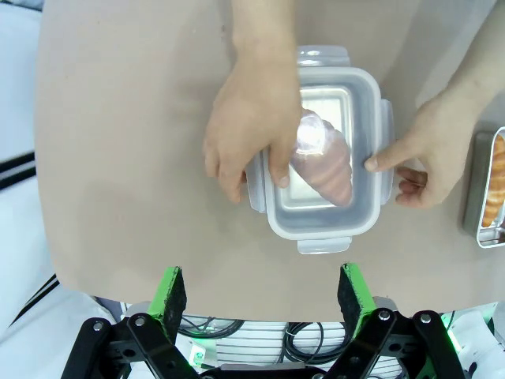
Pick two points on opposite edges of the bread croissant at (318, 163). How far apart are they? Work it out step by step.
Physical span ≈ 6.8 cm
Edge pixels: (304, 180), (343, 137)
Apparent span = √((343 − 304)² + (180 − 137)²) = 58 px
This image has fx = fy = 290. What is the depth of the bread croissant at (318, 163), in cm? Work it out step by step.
Distance from the camera = focal length × physical span ÷ apparent span = 290 × 6.8 ÷ 58 = 34.0 cm
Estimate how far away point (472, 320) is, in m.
0.557
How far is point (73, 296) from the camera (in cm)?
129.7
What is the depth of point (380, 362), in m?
0.628
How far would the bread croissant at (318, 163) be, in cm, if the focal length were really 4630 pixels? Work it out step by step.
Distance from the camera = focal length × physical span ÷ apparent span = 4630 × 6.8 ÷ 58 = 542.8 cm
